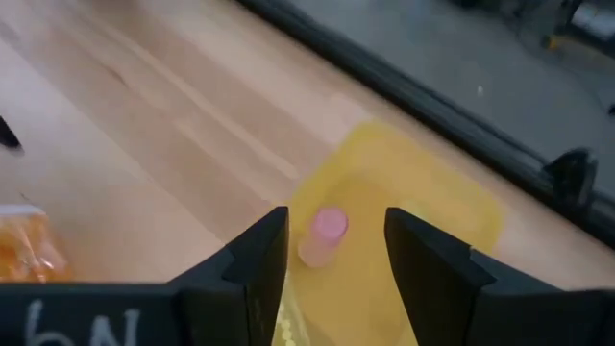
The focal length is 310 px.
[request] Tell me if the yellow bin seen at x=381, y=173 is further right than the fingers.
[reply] Yes.
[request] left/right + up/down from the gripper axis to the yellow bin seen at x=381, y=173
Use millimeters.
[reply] 62 mm right and 51 mm down.
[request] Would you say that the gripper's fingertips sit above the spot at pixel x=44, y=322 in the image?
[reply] Yes.
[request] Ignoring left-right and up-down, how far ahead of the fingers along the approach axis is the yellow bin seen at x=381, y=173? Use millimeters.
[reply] 191 mm.
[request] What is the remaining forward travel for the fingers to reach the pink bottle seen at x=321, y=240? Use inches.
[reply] 3.0 in.
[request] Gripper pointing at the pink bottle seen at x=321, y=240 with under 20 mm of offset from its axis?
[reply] No.
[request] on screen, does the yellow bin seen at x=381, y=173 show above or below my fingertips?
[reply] Above.
